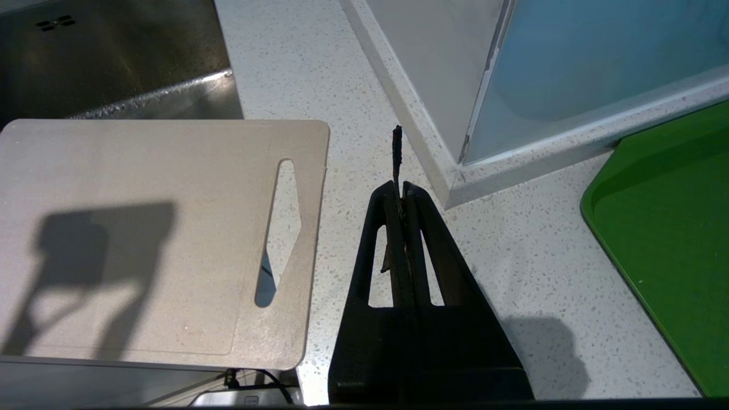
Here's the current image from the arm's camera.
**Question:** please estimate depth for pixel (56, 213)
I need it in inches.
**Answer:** 15.7 in

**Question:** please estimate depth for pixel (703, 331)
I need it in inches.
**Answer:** 13.3 in

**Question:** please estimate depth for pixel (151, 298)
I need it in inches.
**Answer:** 13.8 in

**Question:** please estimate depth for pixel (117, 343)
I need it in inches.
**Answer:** 13.1 in

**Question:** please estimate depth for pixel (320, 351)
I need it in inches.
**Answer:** 13.2 in

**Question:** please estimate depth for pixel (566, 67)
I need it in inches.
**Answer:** 10.5 in

